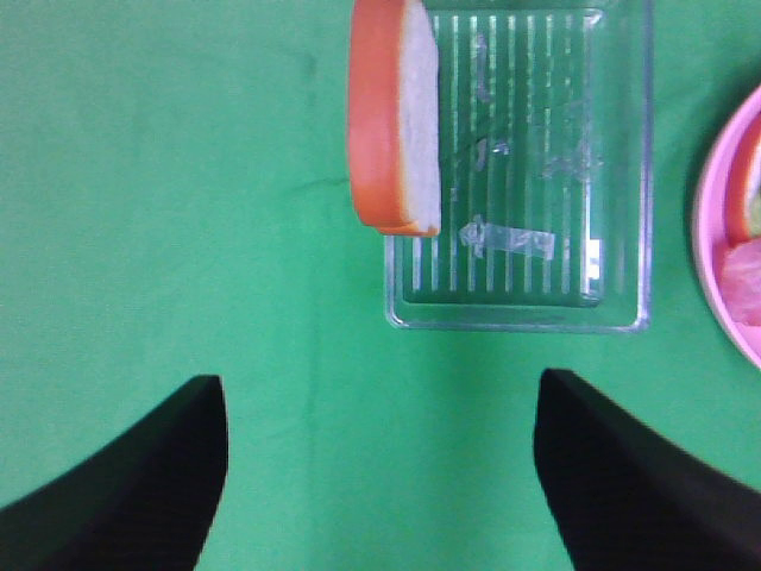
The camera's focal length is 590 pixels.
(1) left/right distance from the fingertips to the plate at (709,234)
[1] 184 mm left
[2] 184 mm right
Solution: 2
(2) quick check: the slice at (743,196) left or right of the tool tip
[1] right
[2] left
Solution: 1
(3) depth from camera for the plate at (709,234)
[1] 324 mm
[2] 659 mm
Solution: 1
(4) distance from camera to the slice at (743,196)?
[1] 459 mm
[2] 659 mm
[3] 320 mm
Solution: 3
